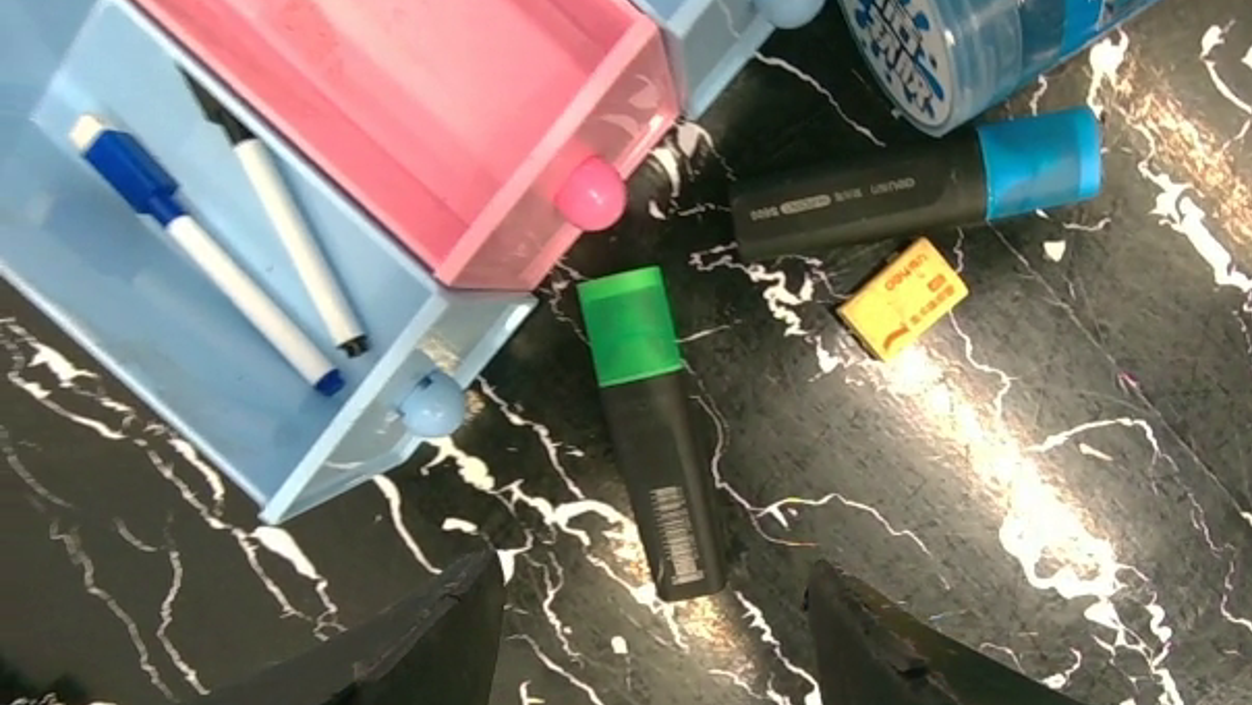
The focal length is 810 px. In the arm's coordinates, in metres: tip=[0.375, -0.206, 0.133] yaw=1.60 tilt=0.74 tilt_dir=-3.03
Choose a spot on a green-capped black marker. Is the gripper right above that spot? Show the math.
Green-capped black marker: at (647, 432)
Where the gripper would land: (684, 486)
Gap right in the picture: about -0.012 m
Gap up in the picture: about 0.016 m
Picture right, in the arm's axes = (cos(yaw), sin(yaw)) = (cos(1.60), sin(1.60)) = (-0.029, 1.000)
Picture up, in the arm's axes = (-sin(yaw), cos(yaw)) = (-1.000, -0.029)
Move = gap right * picture right + gap up * picture up = -0.012 * (-0.029, 1.000) + 0.016 * (-1.000, -0.029) = (-0.016, -0.012) m
New position = tip + move = (0.375, -0.206) + (-0.016, -0.012) = (0.359, -0.218) m
Length of the move = sqrt((-0.016)^2 + (-0.012)^2) = 0.02000 m
Lined up (within 0.02 m)? 0.02000 >= 0.02, so no
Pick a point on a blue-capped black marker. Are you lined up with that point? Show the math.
Blue-capped black marker: at (913, 189)
Where the gripper would land: (684, 486)
Gap right in the picture: about 0.066 m
Gap up in the picture: about 0.089 m
Picture right, in the arm's axes = (cos(yaw), sin(yaw)) = (cos(1.60), sin(1.60)) = (-0.029, 1.000)
Picture up, in the arm's axes = (-sin(yaw), cos(yaw)) = (-1.000, -0.029)
Move = gap right * picture right + gap up * picture up = 0.066 * (-0.029, 1.000) + 0.089 * (-1.000, -0.029) = (-0.091, 0.063) m
New position = tip + move = (0.375, -0.206) + (-0.091, 0.063) = (0.284, -0.143) m
Length of the move = sqrt((-0.091)^2 + 0.063^2) = 0.111 m
Lined up (within 0.02 m)? 0.111 >= 0.02, so no
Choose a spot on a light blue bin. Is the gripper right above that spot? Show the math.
Light blue bin: at (125, 359)
Where the gripper would land: (684, 486)
Gap right in the picture: about -0.139 m
Gap up in the picture: about 0.038 m
Picture right, in the arm's axes = (cos(yaw), sin(yaw)) = (cos(1.60), sin(1.60)) = (-0.029, 1.000)
Picture up, in the arm's axes = (-sin(yaw), cos(yaw)) = (-1.000, -0.029)
Move = gap right * picture right + gap up * picture up = -0.139 * (-0.029, 1.000) + 0.038 * (-1.000, -0.029) = (-0.034, -0.140) m
New position = tip + move = (0.375, -0.206) + (-0.034, -0.140) = (0.341, -0.346) m
Length of the move = sqrt((-0.034)^2 + (-0.140)^2) = 0.144 m
Lined up (within 0.02 m)? 0.144 >= 0.02, so no
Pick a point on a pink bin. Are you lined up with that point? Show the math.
Pink bin: at (415, 90)
Where the gripper would land: (684, 486)
Gap right in the picture: about -0.085 m
Gap up in the picture: about 0.122 m
Picture right, in the arm's axes = (cos(yaw), sin(yaw)) = (cos(1.60), sin(1.60)) = (-0.029, 1.000)
Picture up, in the arm's axes = (-sin(yaw), cos(yaw)) = (-1.000, -0.029)
Move = gap right * picture right + gap up * picture up = -0.085 * (-0.029, 1.000) + 0.122 * (-1.000, -0.029) = (-0.120, -0.089) m
New position = tip + move = (0.375, -0.206) + (-0.120, -0.089) = (0.255, -0.295) m
Length of the move = sqrt((-0.120)^2 + (-0.089)^2) = 0.149 m
Lined up (within 0.02 m)? 0.149 >= 0.02, so no
